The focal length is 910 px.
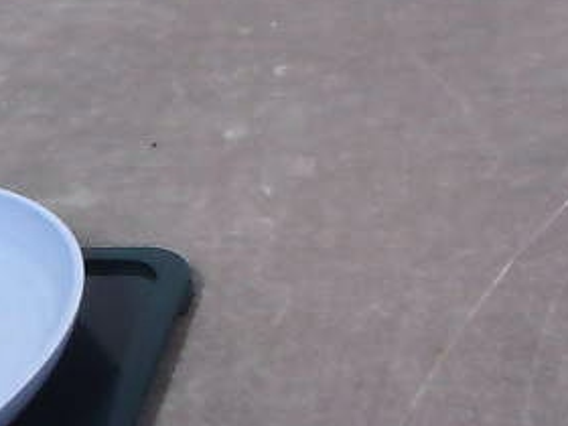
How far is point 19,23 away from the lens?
0.639 meters

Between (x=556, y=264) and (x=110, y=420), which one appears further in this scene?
(x=556, y=264)

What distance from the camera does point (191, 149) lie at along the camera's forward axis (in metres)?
0.463

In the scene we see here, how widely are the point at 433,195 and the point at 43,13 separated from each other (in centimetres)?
36.0

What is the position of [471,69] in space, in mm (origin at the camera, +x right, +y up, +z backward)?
(107, 81, -519)

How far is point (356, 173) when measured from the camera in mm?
429

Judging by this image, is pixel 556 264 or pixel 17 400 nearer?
pixel 17 400

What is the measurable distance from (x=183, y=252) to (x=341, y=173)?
0.090 metres

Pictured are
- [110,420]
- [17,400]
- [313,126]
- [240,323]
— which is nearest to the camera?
[17,400]

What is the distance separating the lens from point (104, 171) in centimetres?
44.9

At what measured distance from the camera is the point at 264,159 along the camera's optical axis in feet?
1.471

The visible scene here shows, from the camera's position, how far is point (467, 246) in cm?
36.9

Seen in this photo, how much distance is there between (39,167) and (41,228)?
117 millimetres

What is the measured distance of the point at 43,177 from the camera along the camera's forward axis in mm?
450

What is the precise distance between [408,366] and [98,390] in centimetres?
10.4

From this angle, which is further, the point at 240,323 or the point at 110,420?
the point at 240,323

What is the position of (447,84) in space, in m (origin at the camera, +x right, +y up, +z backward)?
(0.090, 0.071, -0.505)

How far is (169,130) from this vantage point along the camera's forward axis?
483mm

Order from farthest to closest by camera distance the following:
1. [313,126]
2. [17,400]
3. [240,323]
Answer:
[313,126], [240,323], [17,400]

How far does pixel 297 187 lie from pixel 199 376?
13.1 centimetres

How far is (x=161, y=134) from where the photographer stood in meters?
0.479

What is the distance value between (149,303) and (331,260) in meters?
0.075

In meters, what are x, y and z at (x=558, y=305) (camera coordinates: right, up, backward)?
(0.101, -0.034, -0.330)
